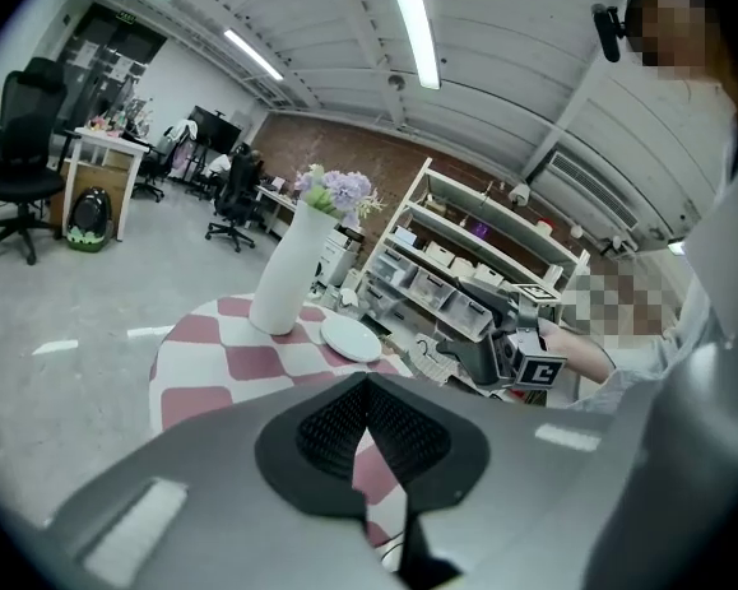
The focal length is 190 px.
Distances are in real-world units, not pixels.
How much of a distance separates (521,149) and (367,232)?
2.403 metres

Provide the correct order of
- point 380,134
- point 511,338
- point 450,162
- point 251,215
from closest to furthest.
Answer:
1. point 511,338
2. point 251,215
3. point 450,162
4. point 380,134

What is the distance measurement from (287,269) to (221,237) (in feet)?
8.267

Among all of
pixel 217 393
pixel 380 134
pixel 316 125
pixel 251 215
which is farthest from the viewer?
pixel 316 125

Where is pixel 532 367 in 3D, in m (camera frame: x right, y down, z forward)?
(0.191, 0.088, 0.182)

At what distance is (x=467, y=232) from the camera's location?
69.71 inches

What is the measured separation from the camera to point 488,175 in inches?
84.54

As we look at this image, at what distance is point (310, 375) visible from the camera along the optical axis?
30.1 centimetres

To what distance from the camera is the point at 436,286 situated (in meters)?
1.848

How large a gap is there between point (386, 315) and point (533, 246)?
75.85 inches

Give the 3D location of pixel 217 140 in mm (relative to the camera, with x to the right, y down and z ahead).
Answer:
(-3193, -3210, 2666)

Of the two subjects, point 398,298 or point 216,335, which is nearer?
point 216,335

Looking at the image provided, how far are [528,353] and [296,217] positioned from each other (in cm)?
37.2

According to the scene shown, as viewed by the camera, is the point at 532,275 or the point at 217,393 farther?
the point at 532,275

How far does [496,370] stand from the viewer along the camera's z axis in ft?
0.730

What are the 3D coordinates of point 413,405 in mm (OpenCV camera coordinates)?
(20, 50, 79)

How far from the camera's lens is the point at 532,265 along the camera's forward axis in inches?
79.76

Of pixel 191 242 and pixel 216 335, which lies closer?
pixel 216 335

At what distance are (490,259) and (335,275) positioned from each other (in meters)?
1.941

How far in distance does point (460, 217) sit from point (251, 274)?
257.4cm

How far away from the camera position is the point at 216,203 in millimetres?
1706

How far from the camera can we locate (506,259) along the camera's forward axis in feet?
5.357

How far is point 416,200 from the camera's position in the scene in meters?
2.471
